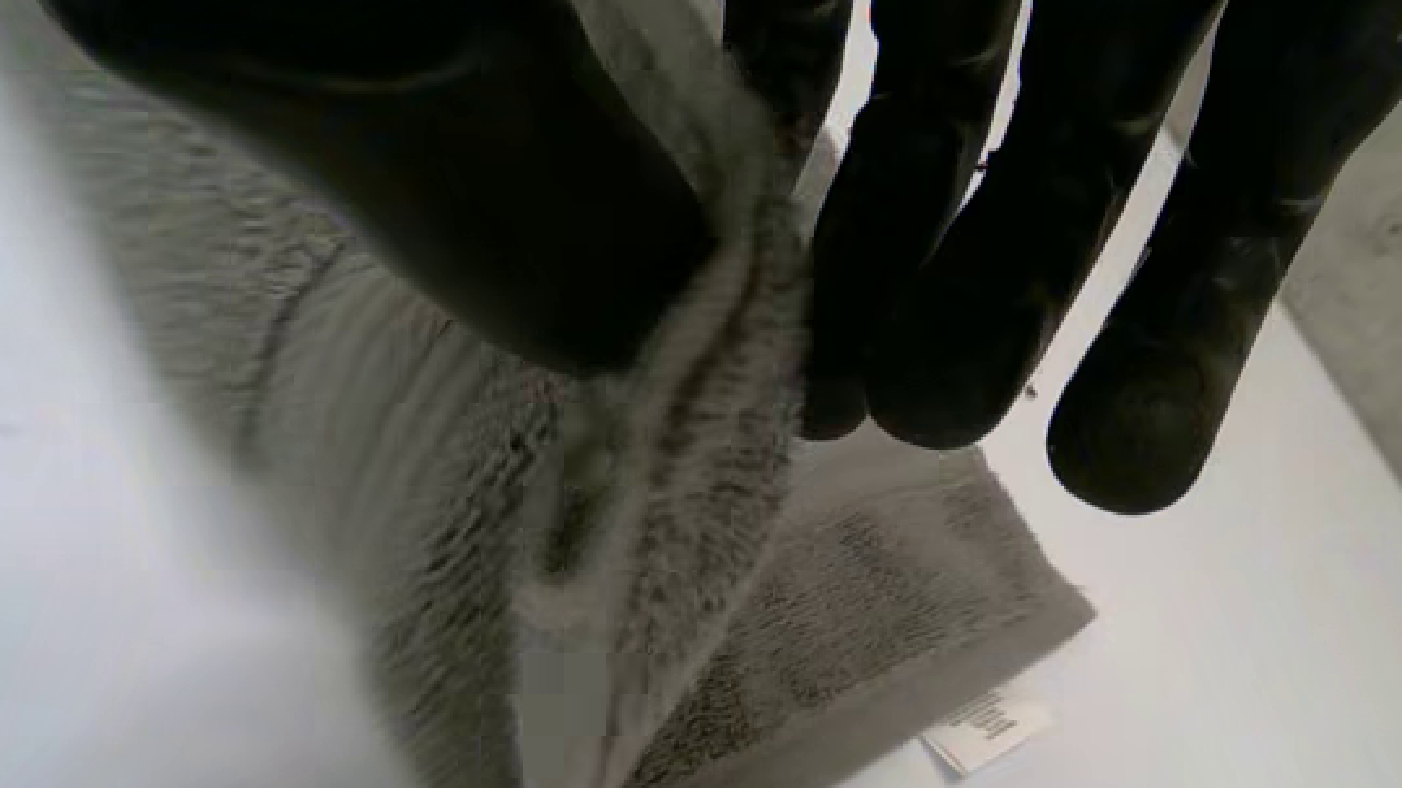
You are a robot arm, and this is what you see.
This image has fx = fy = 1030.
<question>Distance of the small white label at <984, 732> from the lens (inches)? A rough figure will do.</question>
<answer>13in</answer>
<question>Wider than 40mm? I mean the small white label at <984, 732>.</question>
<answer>nope</answer>
